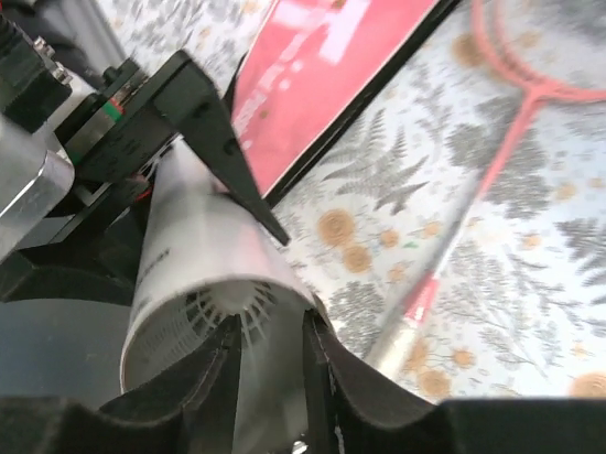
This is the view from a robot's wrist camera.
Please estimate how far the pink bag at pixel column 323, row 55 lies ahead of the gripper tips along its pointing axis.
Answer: 41.0 cm
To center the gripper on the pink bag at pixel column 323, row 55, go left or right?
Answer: right
